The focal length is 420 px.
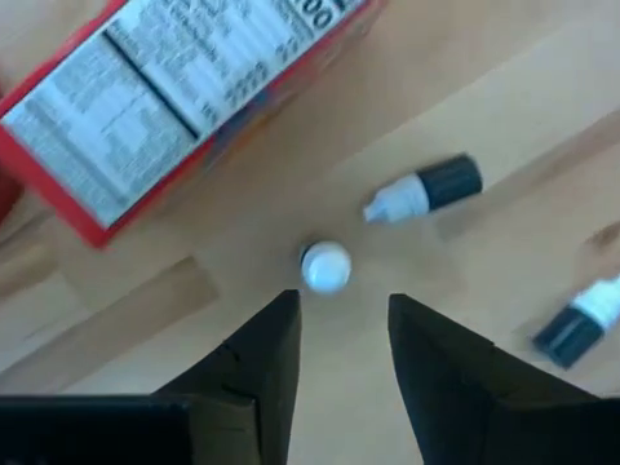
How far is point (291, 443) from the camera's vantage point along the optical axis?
0.192 metres

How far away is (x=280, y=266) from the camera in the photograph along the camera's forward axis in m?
0.183

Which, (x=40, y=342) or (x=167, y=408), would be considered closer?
(x=167, y=408)

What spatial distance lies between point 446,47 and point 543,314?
0.127 m

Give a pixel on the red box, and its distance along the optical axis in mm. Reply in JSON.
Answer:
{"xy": [181, 89], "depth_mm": 102}

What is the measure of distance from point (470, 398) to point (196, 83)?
0.089 metres

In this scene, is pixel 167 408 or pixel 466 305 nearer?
pixel 167 408

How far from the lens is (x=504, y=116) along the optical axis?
7.16 inches

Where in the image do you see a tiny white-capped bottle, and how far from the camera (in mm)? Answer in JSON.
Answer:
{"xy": [324, 266], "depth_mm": 154}

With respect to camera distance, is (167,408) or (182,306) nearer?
(167,408)

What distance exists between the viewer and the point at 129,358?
0.184 metres

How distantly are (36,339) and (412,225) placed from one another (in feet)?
0.567

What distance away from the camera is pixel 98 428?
36 millimetres

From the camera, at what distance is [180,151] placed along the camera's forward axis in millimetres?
104

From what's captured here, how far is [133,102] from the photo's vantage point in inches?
3.99

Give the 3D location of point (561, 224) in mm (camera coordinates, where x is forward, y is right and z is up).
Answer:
(188, 113, 4)

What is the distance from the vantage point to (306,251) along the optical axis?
175 millimetres

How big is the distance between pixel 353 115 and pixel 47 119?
11.6 cm

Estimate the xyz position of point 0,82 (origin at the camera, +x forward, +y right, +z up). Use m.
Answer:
(0.170, -0.128, 0.062)
